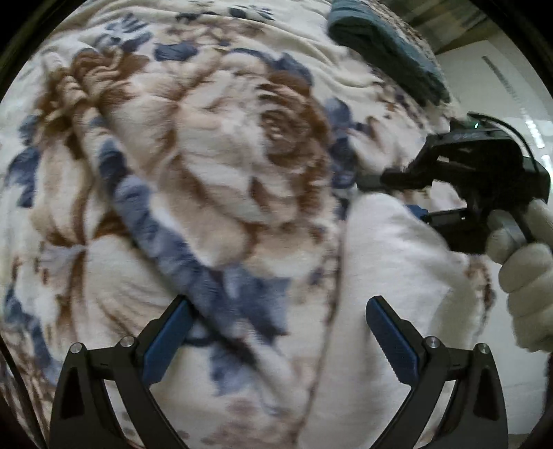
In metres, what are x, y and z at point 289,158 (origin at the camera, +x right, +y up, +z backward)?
(0.007, 0.051, -0.136)

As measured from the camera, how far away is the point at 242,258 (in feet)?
0.388

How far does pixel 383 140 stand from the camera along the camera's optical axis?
184 mm

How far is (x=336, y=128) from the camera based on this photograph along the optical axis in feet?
0.532

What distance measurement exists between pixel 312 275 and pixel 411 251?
0.068 metres

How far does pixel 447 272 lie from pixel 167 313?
17.2 centimetres

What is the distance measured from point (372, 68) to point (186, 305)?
357 millimetres

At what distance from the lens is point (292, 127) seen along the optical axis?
141 millimetres

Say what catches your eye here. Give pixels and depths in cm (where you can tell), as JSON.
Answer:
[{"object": "white pants", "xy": [390, 275]}, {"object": "floral blanket", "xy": [207, 173], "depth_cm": 11.2}, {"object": "folded dark teal cloth", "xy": [386, 47]}]

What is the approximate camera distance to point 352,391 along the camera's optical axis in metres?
0.100

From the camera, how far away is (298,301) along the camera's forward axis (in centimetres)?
12.9

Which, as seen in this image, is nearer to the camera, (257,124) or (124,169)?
(124,169)

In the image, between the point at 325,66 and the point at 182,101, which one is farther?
the point at 325,66

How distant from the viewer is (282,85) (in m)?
0.146

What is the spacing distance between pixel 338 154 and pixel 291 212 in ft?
0.225

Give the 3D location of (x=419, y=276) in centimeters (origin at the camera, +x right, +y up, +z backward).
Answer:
(9.1, -2.7, -11.4)

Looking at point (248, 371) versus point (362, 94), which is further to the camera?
point (362, 94)

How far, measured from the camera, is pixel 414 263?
11.5 centimetres
